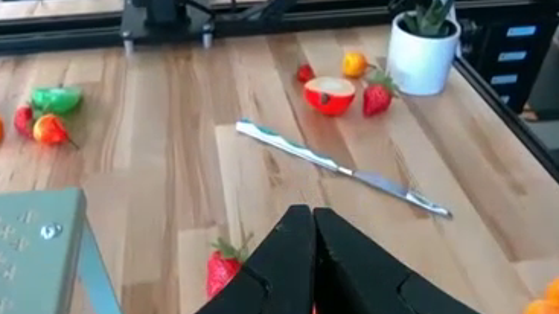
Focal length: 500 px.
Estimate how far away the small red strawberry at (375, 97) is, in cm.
58.7
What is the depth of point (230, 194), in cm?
46.0
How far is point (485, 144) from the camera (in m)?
0.514
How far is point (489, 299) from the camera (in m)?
0.371
